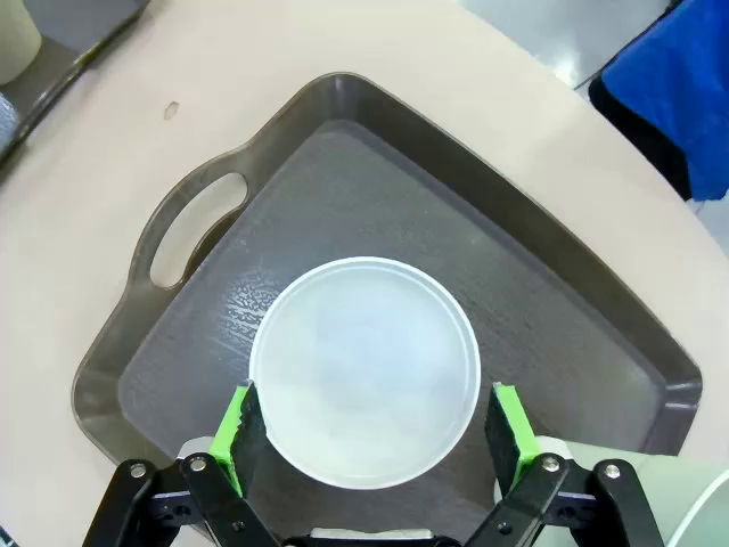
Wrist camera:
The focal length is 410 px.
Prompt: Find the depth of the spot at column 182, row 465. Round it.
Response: ~9 cm

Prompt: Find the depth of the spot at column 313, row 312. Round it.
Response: ~22 cm

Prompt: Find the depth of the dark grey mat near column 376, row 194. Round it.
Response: ~27 cm

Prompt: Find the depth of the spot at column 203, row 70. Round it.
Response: ~27 cm

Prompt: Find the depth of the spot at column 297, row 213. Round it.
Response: ~26 cm

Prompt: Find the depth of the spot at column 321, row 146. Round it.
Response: ~27 cm

